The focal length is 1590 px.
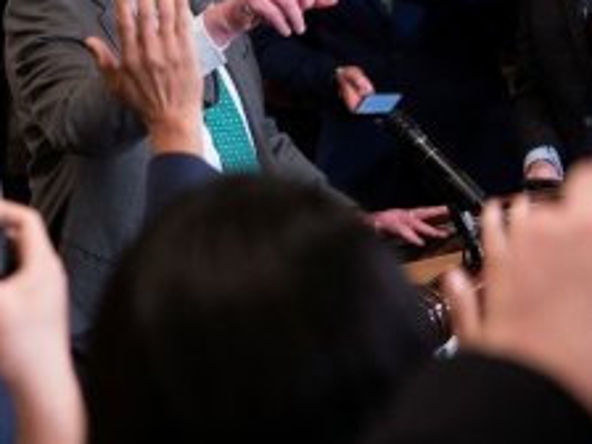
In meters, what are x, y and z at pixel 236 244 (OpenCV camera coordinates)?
(-0.03, 0.01, 0.83)

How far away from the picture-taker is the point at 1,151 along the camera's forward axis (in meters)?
4.93

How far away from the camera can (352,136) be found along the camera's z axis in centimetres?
312

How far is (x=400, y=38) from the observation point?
3.07 metres

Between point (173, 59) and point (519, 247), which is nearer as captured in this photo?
point (519, 247)

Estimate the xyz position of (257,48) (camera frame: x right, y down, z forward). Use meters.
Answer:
(-0.07, -0.33, 3.09)

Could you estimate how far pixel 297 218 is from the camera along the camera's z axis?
0.86 meters

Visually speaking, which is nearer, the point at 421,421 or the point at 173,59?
the point at 421,421

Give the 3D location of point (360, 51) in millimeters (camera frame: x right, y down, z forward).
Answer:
(122, -326, 3081)

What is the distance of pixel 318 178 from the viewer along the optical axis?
2.34 meters

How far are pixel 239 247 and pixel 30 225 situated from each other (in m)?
0.41

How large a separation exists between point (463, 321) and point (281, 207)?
0.20 metres

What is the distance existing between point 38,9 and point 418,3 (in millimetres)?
1014

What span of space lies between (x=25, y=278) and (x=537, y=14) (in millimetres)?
1730

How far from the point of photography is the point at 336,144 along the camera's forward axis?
123 inches

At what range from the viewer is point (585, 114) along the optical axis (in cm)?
262

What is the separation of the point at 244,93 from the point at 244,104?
0.06ft

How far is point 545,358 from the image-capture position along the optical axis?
28.1 inches

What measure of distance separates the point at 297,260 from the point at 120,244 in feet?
4.34

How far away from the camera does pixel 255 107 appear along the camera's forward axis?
2.37 metres
